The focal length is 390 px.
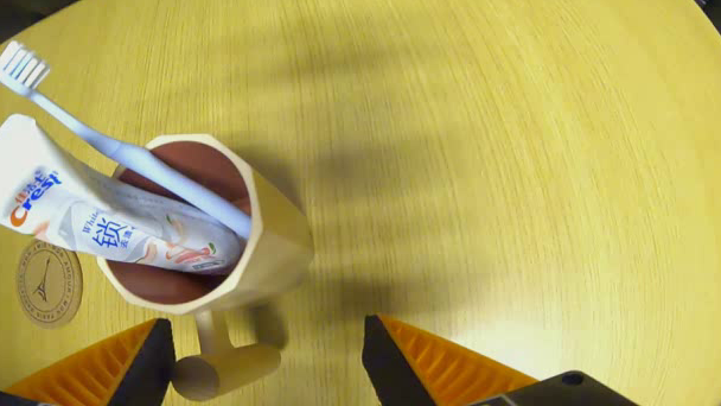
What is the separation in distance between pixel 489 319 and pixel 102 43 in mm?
423

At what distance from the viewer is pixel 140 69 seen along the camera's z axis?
26.9cm

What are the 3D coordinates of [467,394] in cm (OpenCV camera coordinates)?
(3.5, 6.2, 9.4)

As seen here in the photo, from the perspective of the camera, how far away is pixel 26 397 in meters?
0.060

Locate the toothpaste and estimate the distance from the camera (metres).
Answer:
[80,209], 0.091 metres

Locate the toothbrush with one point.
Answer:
[115, 140]

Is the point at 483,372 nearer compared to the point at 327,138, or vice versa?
the point at 483,372

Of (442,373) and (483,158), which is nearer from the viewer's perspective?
(442,373)

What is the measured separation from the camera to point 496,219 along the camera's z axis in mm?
216

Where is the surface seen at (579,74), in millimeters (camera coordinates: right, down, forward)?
(166, -94, 228)

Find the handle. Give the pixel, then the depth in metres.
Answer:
(224,368), 0.129 metres

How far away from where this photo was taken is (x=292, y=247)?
0.169 m

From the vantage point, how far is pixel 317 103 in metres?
0.244

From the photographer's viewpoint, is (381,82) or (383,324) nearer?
(383,324)

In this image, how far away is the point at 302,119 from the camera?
0.242m

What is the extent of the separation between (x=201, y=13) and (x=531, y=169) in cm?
30.1

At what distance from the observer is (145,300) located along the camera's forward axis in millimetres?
121

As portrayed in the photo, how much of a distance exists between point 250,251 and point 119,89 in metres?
0.253

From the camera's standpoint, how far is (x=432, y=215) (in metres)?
0.220

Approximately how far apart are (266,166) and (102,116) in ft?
0.550
